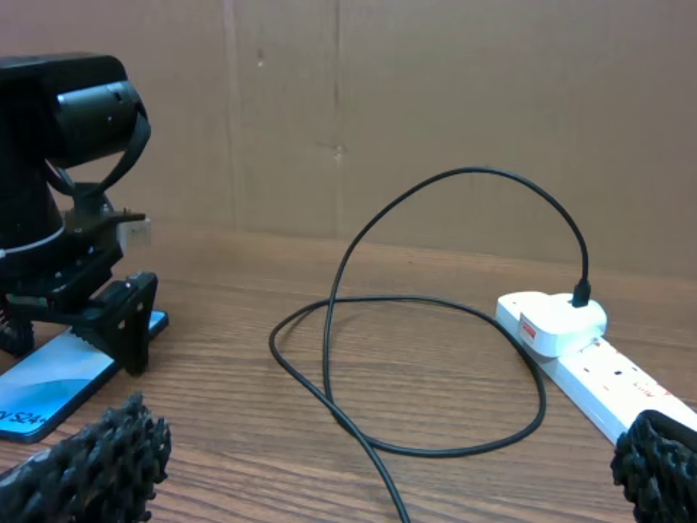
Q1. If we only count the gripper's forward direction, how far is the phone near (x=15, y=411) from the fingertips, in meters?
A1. The phone near (x=15, y=411): 0.179 meters.

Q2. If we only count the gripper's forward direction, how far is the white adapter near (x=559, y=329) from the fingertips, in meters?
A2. The white adapter near (x=559, y=329): 0.253 meters.

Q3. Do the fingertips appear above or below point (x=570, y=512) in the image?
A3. The fingertips appear above point (x=570, y=512) in the image.

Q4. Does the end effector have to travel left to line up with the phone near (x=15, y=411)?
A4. Yep.

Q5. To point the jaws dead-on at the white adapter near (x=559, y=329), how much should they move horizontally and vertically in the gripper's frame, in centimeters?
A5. The gripper should go 12.6 centimeters right and 13.8 centimeters down.

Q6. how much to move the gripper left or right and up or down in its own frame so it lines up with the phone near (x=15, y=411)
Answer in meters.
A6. To center the phone near (x=15, y=411) on the tool axis, the gripper moves 0.272 meters left and 0.161 meters down.

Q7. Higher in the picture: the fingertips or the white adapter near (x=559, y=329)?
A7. The white adapter near (x=559, y=329) is higher in the picture.

